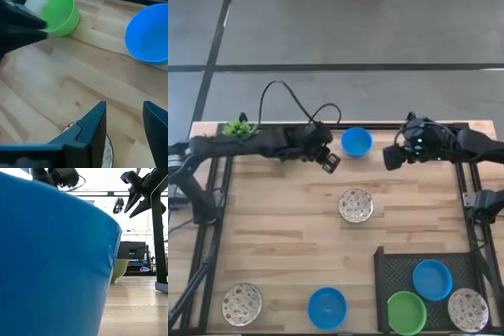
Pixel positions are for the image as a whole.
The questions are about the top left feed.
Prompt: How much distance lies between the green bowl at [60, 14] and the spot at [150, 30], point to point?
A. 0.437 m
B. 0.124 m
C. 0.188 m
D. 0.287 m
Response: D

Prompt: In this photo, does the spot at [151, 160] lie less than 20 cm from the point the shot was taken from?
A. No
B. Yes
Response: A

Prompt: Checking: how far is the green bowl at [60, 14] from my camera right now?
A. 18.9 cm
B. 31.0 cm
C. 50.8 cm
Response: C

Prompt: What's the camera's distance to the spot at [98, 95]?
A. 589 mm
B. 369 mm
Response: B

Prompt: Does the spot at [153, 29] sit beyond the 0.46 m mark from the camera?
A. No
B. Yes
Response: A

